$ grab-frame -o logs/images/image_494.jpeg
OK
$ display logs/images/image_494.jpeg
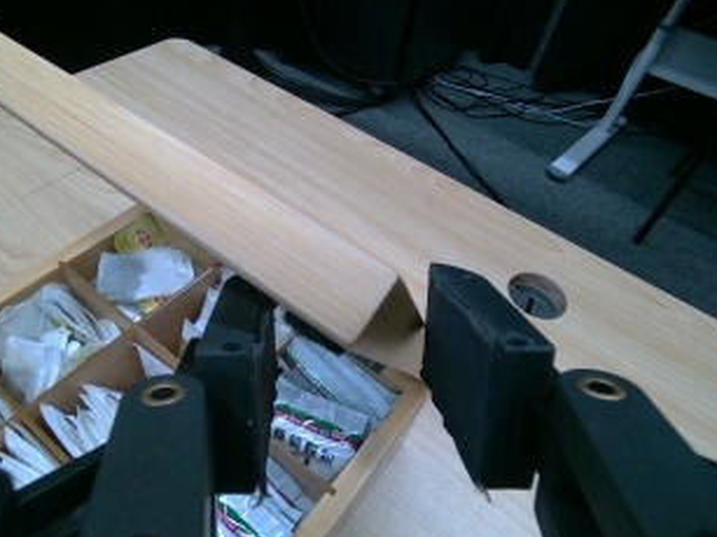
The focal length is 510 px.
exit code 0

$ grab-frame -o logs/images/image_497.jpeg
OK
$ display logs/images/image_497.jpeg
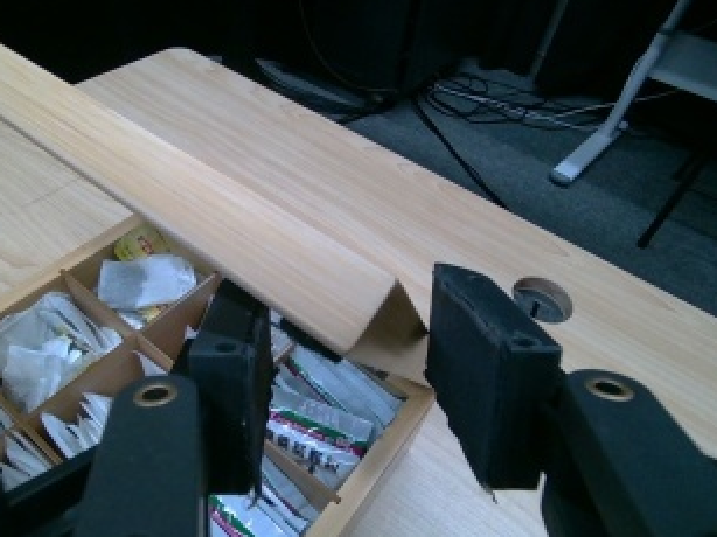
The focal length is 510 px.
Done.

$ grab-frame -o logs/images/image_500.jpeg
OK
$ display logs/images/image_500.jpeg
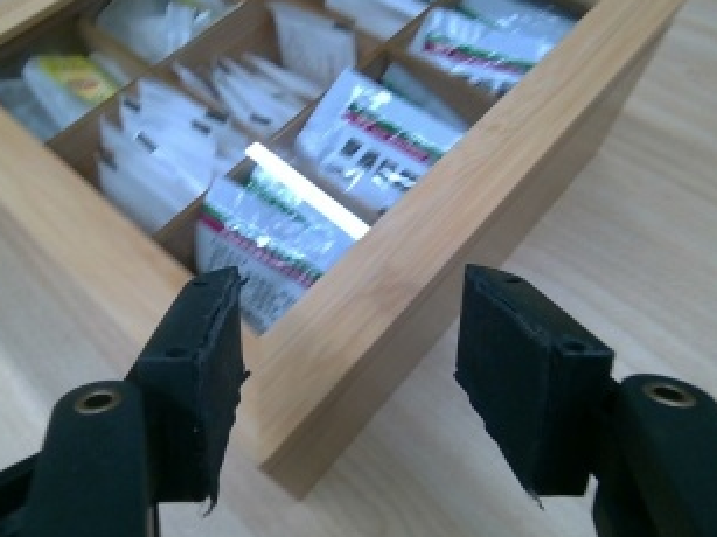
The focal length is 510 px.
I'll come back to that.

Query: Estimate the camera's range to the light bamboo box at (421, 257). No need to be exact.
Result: 6 in.
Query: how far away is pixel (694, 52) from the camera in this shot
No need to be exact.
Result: 12 in.
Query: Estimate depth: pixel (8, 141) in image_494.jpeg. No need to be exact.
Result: 18 in.
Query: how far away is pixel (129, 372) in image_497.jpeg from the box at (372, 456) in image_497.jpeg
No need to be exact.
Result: 6 in.
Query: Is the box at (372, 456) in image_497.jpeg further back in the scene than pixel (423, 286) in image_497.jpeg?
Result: No.
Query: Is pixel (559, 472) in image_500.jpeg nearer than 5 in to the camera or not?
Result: Yes.
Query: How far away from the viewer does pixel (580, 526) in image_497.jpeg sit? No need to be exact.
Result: 3 in.
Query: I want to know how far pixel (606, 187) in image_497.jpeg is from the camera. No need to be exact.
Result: 68 in.
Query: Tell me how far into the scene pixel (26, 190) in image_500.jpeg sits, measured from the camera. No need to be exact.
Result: 6 in.
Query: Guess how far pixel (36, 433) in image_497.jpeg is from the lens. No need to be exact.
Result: 9 in.
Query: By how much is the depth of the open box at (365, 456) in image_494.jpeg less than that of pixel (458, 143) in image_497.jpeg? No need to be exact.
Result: 62 in.
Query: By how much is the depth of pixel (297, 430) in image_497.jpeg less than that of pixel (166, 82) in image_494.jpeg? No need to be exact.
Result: 13 in.
